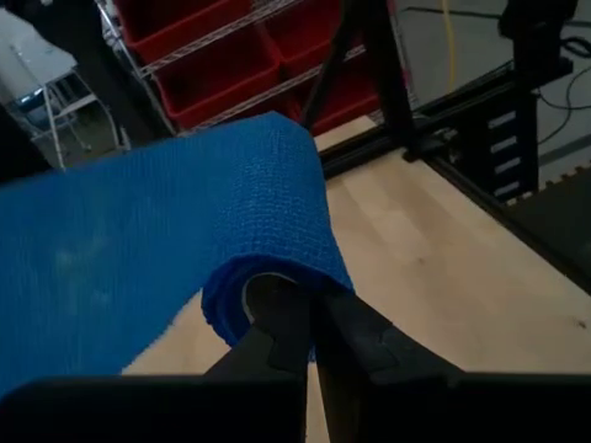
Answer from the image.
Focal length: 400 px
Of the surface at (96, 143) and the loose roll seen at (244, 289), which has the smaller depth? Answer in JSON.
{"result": "loose roll seen at (244, 289)"}

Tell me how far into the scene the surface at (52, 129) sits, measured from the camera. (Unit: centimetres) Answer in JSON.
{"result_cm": 442.7}

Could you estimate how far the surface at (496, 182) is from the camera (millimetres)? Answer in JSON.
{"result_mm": 714}

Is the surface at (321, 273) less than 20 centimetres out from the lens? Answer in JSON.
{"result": true}

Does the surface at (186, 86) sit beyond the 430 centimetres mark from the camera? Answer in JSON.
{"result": false}

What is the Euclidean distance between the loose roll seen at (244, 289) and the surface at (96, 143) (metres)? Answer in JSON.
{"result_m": 5.087}

